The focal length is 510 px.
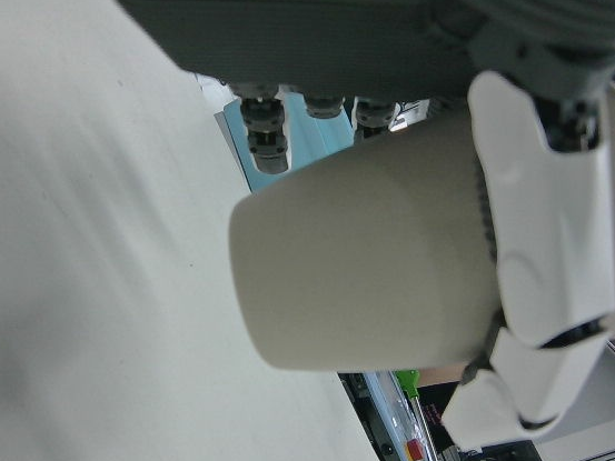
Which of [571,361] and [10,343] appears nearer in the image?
[571,361]

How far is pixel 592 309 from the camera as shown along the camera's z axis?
80 mm

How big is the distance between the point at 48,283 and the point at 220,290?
0.546 feet

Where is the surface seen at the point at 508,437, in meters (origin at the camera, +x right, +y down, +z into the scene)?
(0.040, 0.041, 0.102)

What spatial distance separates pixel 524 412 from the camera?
3.76 inches

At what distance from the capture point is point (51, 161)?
0.237 meters

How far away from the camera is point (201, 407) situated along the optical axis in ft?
0.913

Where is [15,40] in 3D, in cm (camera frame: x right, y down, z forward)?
(-13.9, -9.1, 24.7)

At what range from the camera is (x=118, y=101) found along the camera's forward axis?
0.327 meters

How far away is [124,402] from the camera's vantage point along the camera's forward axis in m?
0.220

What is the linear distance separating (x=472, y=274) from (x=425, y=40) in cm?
4.8

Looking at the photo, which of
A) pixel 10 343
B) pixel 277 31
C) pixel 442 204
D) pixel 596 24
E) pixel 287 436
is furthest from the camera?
pixel 287 436

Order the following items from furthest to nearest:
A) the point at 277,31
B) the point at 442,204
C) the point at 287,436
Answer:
1. the point at 287,436
2. the point at 442,204
3. the point at 277,31

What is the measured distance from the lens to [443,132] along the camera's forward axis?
11.1cm

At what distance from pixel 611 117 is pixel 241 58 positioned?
0.070m

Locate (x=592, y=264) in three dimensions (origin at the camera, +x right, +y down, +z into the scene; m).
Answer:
(0.044, 0.005, 0.077)

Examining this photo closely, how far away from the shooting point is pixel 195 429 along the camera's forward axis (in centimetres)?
26.4

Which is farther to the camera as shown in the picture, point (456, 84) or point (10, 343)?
point (10, 343)

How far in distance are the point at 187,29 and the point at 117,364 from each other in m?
0.180

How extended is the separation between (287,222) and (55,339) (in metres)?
0.124

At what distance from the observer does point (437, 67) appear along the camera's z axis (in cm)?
8.8

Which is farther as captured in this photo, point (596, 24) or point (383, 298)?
point (383, 298)
